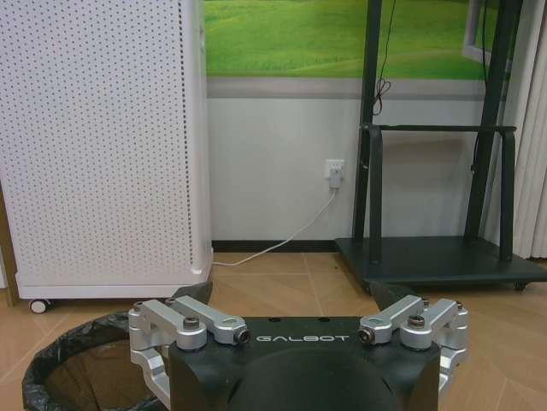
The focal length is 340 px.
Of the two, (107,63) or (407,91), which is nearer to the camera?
(107,63)

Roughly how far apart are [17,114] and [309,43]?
105.0cm

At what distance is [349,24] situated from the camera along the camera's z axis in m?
1.359

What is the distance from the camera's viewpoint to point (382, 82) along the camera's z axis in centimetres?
141.7

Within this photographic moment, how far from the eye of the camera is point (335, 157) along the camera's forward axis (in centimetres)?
149.3

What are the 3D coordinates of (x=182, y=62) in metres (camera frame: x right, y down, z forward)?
(-0.249, -0.394, 0.889)

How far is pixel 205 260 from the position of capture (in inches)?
44.46

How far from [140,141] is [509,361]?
114.5 cm

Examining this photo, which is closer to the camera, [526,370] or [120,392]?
[120,392]

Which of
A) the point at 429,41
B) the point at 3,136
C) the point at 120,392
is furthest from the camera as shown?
the point at 429,41

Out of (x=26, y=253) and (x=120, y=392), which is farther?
(x=26, y=253)

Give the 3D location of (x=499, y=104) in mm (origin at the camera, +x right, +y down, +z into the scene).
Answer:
(902, -430, 1349)

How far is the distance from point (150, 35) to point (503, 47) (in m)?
1.294

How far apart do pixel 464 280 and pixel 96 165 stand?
1233mm

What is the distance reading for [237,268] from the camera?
1.409 m

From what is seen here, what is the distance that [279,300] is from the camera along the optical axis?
1.163 m

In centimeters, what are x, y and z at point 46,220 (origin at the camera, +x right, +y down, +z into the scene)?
(-67.1, 2.9, 97.4)

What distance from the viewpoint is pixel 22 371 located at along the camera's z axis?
0.796m

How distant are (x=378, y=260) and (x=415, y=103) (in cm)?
71.5

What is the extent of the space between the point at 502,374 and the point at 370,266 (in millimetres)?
501

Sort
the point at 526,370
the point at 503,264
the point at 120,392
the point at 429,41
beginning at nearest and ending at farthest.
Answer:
the point at 120,392
the point at 526,370
the point at 503,264
the point at 429,41

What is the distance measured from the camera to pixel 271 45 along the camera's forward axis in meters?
1.367

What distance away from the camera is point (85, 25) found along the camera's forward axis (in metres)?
0.853
